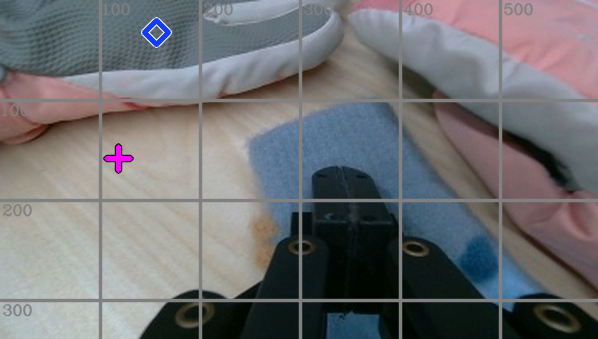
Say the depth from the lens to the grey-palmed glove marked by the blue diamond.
122 mm
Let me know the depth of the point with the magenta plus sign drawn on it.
134 mm
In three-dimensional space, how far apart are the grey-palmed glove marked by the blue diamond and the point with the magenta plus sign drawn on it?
51 mm
